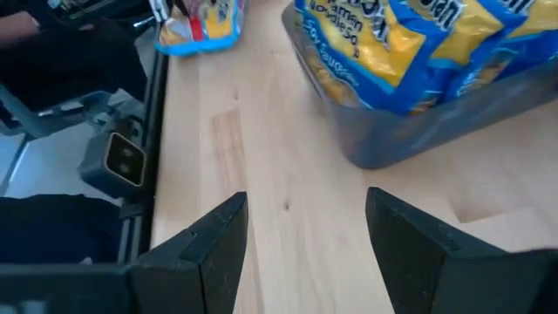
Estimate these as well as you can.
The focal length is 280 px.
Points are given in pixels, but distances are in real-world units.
Query: Give me the direct distance from the point at 184,243 to the point at 511,138.
Result: 23.7 centimeters
Query: what is distance of the point at 511,138 to the camera
Result: 20.3 centimeters
Query: Which is closer to the camera if you compare the point at 525,17 and the point at 253,107?
Result: the point at 525,17
Query: What's the depth to the point at 184,243?
Result: 6.5 centimeters
